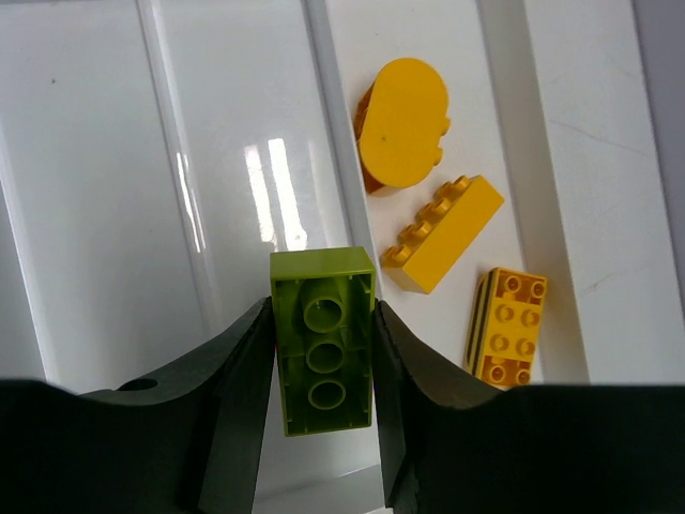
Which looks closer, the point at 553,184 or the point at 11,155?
the point at 11,155

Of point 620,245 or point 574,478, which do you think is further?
point 620,245

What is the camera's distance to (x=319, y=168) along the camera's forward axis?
0.22 metres

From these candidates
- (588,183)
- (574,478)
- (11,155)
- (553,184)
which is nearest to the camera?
(574,478)

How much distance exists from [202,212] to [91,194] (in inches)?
2.01

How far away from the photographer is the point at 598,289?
26.2cm

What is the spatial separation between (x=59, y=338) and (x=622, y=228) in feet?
1.06

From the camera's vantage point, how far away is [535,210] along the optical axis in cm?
23.4

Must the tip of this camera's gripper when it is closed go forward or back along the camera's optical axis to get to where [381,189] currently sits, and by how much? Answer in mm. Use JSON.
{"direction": "forward", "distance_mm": 59}

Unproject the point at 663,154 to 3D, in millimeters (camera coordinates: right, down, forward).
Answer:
(211, -71, 273)

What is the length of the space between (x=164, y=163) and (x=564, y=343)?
0.23 m

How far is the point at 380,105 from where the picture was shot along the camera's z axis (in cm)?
19.5

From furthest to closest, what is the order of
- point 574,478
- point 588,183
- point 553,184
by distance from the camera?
point 588,183, point 553,184, point 574,478

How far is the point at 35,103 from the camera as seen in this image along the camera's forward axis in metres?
0.19

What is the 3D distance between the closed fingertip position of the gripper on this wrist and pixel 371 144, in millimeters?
87

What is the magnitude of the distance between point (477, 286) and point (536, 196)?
2.33 inches

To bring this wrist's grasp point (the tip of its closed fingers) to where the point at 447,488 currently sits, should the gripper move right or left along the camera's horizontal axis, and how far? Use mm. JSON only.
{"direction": "right", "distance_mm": 20}

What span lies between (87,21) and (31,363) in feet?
0.53

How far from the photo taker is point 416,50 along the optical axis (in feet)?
0.76

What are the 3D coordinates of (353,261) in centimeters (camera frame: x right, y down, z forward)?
(0.3, -0.1, 13.5)

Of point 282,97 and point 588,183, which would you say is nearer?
point 282,97

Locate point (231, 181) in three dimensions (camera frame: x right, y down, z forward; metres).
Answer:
(-0.056, -0.041, 0.210)

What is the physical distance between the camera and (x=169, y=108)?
20.3cm

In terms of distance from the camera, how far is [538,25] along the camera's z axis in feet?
0.82

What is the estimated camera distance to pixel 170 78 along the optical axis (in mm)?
203

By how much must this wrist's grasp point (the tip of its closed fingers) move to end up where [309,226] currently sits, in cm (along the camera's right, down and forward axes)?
(-1.1, -3.6, 7.0)

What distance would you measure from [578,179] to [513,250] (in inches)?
2.56
